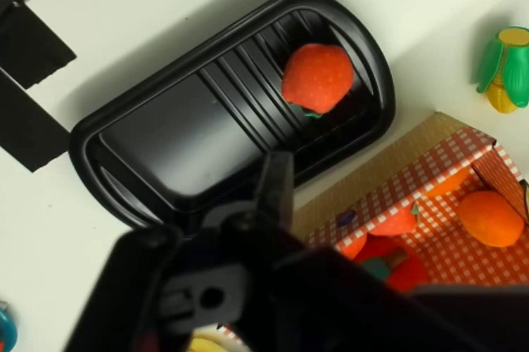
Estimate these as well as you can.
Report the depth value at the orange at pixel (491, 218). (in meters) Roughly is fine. roughly 0.47 meters
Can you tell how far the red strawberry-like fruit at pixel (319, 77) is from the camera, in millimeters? roughly 377 millimeters
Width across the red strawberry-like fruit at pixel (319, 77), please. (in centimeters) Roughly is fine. roughly 5 centimeters
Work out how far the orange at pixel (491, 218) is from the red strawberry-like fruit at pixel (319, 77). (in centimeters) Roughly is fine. roughly 22 centimeters
